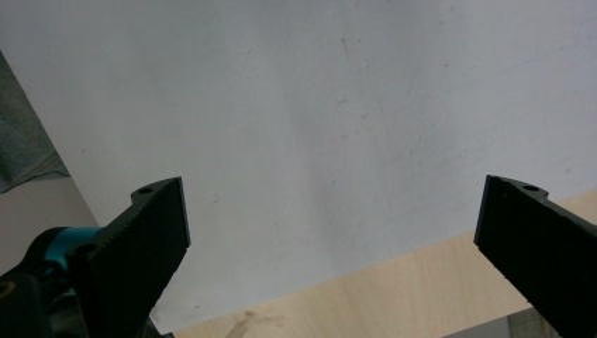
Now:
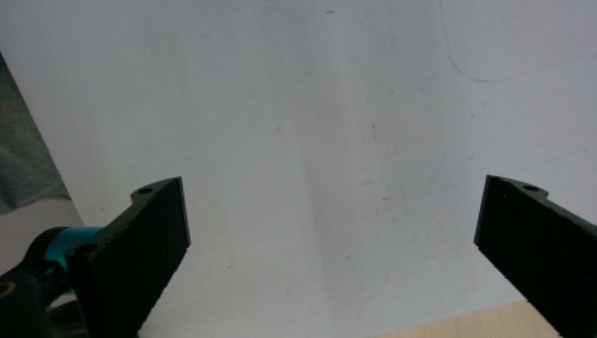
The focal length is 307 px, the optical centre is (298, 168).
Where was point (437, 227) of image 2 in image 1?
[420, 144]
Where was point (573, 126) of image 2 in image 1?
[545, 25]
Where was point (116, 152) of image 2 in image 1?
[96, 94]
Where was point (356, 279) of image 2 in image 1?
[346, 206]
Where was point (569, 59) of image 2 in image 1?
out of view
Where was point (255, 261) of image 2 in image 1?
[242, 194]
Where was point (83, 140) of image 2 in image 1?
[64, 84]
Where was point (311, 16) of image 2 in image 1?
out of view
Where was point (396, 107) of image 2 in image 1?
[364, 22]
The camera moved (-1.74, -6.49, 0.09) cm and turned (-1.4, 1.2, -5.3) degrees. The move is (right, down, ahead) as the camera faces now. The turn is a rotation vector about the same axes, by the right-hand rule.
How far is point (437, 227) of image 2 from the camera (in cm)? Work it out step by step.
Same point in image 1: (420, 144)
Lens distortion: small
Without the rotation = (420, 144) rotated by (1.4, -1.2, 5.3) degrees = (415, 148)
Parallax in y = 148 - 227 = -79 px
Pixels from centre = 148 - 168 = -20 px
Depth = (focal length · move down - pixels from centre · move ahead) / parallax = (307 · (-6.49) - (-20) · 0.09) / (-79) = (-1992.43 - (-1.8)) / (-79) = -1990.63 / (-79) = 25.2 cm
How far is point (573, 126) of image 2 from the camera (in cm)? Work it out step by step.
Same point in image 1: (545, 25)
Lens distortion: small
Without the rotation = (545, 25) rotated by (1.4, -1.2, 5.3) degrees = (549, 41)
Parallax in y = 41 - 126 = -85 px
Pixels from centre = 41 - 168 = -127 px
Depth = (focal length · move down - pixels from centre · move ahead) / parallax = (307 · (-6.49) - (-127) · 0.09) / (-85) = (-1992.43 - (-11.43)) / (-85) = -1981 / (-85) = 23.3 cm
